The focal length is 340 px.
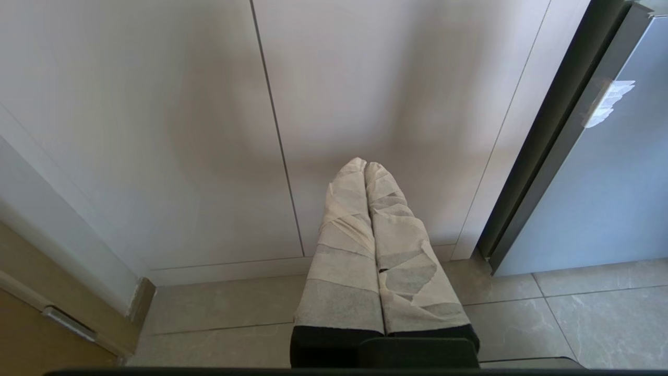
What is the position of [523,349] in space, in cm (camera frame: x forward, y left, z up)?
(90.5, -51.5, -42.7)

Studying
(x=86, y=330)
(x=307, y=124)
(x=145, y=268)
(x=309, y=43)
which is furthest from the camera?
(x=145, y=268)

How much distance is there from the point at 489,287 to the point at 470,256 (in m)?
0.109

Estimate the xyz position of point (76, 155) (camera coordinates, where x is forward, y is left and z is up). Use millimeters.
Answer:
(638, 475, 64)

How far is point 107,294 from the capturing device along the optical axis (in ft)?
2.783

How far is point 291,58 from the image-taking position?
1.765ft

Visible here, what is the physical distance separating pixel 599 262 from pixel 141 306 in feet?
4.419

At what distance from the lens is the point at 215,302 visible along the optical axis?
1.020 metres

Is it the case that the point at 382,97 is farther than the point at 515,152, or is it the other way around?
the point at 515,152

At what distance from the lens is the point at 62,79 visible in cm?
52.9

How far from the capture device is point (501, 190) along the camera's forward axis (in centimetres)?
89.5

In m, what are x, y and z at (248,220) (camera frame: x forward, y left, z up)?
(0.832, 0.201, -0.072)

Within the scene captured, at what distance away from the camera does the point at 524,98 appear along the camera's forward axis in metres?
0.643

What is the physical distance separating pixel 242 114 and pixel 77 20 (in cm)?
25.3

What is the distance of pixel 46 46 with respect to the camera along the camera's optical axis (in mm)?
492

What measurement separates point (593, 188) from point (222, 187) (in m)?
0.805

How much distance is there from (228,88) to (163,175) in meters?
0.254

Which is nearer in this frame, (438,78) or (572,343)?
(438,78)

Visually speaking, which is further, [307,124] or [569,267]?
[569,267]

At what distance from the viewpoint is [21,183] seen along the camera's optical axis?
62.5 centimetres

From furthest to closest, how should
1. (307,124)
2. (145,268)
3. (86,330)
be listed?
1. (145,268)
2. (86,330)
3. (307,124)

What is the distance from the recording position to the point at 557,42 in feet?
1.845

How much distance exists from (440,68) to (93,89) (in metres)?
0.567
